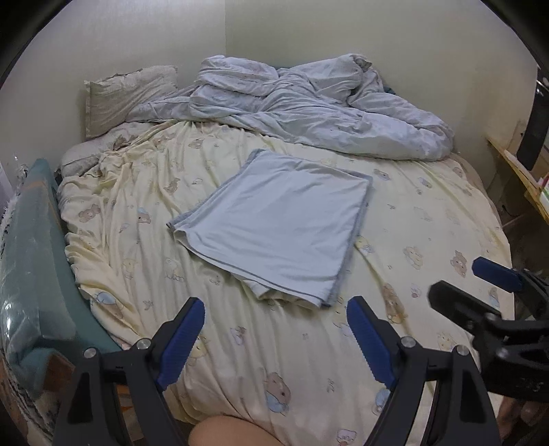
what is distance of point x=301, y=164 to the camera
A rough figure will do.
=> 55 cm.
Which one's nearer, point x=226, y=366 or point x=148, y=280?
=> Point x=226, y=366.
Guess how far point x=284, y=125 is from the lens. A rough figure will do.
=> 71 cm.
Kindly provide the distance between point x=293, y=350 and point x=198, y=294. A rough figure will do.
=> 17 cm.
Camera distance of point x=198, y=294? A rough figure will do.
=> 33 cm.
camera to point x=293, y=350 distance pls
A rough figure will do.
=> 27 cm.
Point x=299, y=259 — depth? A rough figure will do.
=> 38 cm.
